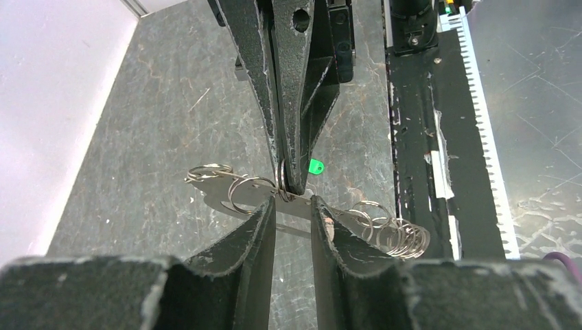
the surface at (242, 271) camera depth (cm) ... 6.6
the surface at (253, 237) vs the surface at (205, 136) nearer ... surface at (253, 237)
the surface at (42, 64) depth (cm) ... 67.0
